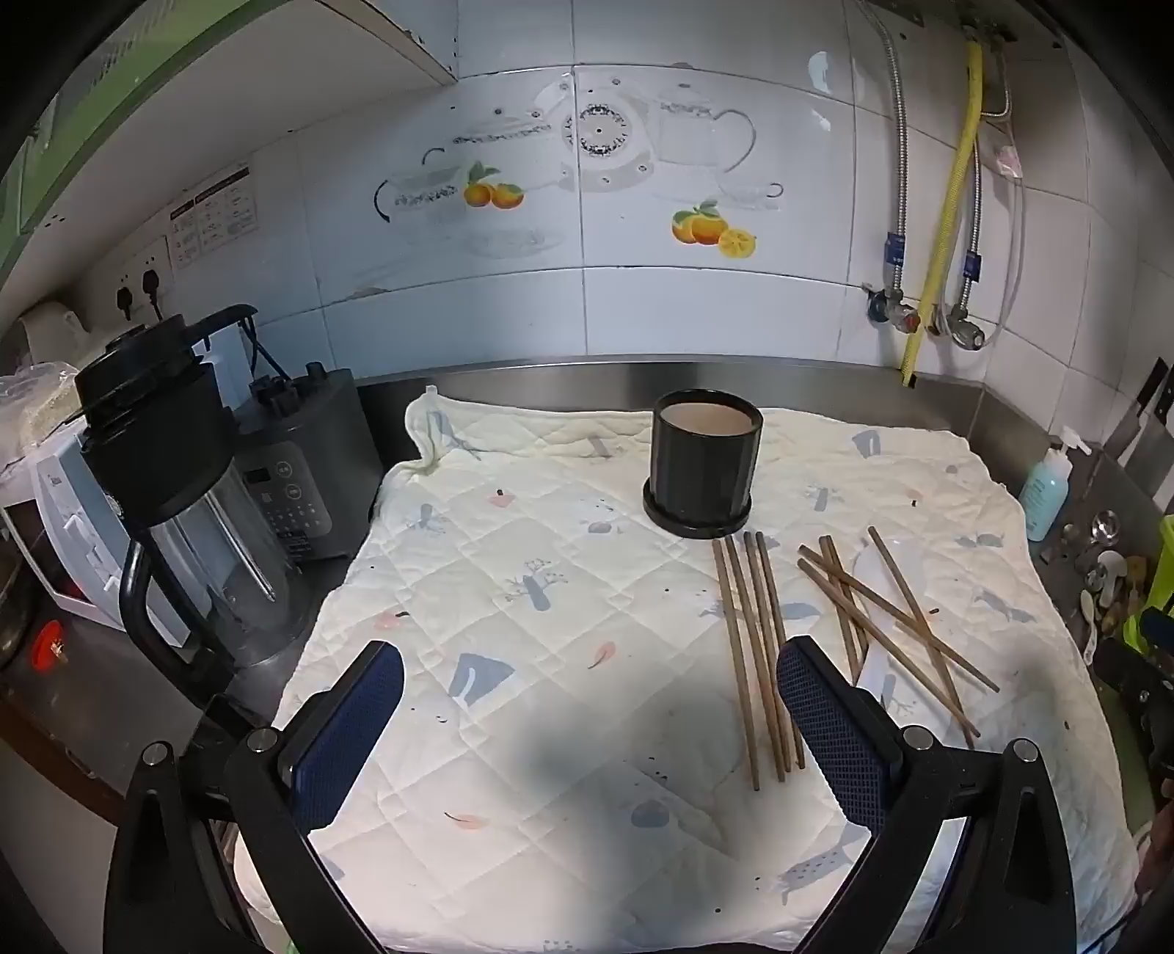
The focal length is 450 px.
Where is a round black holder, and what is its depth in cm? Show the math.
Location: (690, 465)
Edge pixels: (650, 457), (753, 471)
Size in pixels = sqrt((753 - 650)^2 + (471 - 457)^2) = 104 px
Actual size: about 9.6 cm
Distance = focal length * actual size / size in pixels = 450 * 9.6 / 104 = 41.5 cm
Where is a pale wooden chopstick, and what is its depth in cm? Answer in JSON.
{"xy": [723, 581], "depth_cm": 38.2}
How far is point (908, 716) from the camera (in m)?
0.253
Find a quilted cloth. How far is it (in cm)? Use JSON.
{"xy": [552, 789], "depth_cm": 24.7}
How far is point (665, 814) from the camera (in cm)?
23.0
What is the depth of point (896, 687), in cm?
27.5
